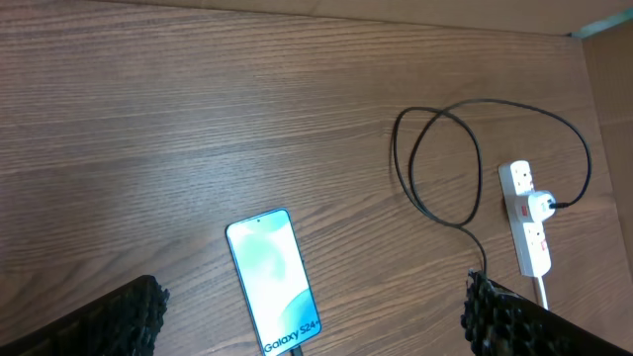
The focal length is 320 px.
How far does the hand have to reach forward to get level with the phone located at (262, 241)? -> ~22.7 cm.
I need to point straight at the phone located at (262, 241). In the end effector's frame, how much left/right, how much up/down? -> Left by 6.2 cm, then down by 15.4 cm.
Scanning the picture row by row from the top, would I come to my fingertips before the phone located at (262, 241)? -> No.
